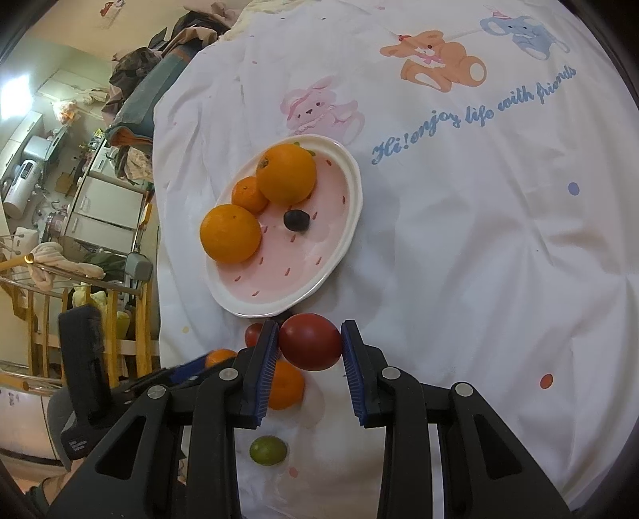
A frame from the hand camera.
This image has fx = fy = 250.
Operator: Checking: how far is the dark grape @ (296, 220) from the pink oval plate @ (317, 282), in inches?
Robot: ~2.7 in.
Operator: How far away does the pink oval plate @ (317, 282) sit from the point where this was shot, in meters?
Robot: ~0.180 m.
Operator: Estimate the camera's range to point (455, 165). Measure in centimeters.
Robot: ~14.8 cm.
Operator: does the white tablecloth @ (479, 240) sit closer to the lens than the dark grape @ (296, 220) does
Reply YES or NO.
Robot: YES.
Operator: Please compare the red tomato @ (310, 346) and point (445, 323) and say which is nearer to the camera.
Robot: The red tomato @ (310, 346).
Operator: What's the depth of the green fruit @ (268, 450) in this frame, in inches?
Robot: ~6.6 in.
